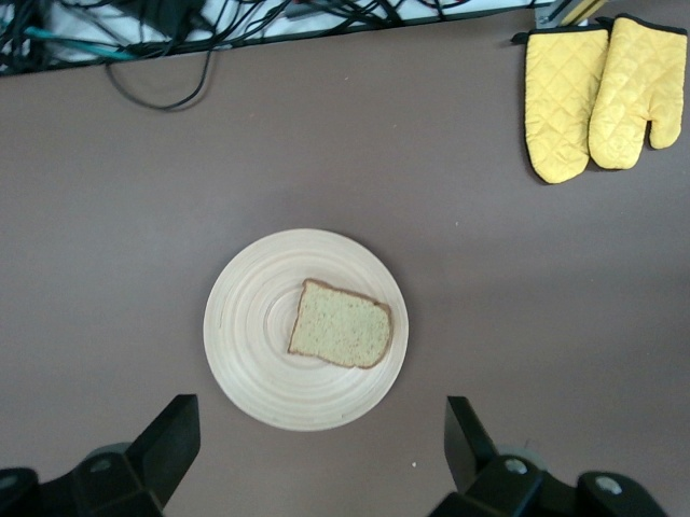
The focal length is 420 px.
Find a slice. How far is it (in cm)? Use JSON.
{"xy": [343, 327], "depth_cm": 62.2}
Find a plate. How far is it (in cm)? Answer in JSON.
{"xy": [288, 392], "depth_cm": 64.2}
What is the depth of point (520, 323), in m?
0.667
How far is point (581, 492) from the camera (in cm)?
9.6
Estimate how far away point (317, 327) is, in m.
0.626
